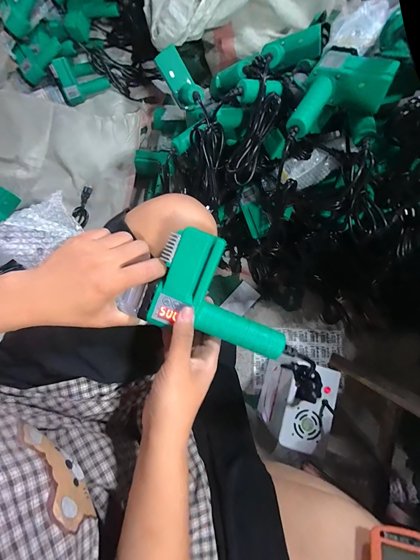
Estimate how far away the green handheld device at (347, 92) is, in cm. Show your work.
Opposite edges: (339, 51), (297, 138)
Real size ≈ 14.2 cm
Size in pixels = √((339 - 297)² + (138 - 51)²) = 97 px
Focal length ≈ 250 px
Depth = focal length · real size / size in pixels = 250 · 14.2 / 97 = 36.6 cm
